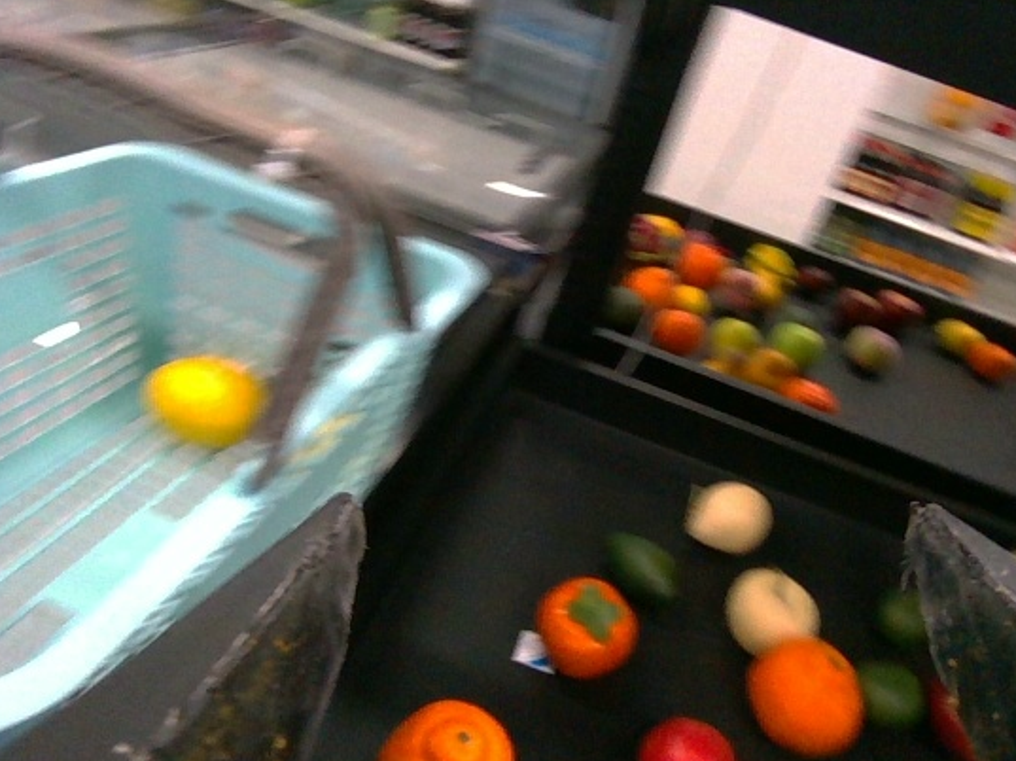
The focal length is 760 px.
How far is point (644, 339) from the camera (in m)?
1.264
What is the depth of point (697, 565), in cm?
85.5
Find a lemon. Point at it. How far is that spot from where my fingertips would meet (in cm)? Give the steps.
Where the fingertips would meet: at (634, 524), depth ≈ 10.2 cm
Lemon: at (203, 398), depth ≈ 53.3 cm
Ahead = object depth - fingertip depth = 53.3 - 10.2 = 43.1 cm
Right of the fingertips ≈ -26.8 cm
Down from the fingertips ≈ 0.2 cm
Distance = √(ahead² + right² + down²) = √(43.1² + (-26.8)² + 0.2²) = 50.8 cm
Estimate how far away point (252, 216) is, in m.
0.535
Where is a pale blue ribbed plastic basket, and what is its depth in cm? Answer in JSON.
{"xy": [78, 546], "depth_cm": 47.4}
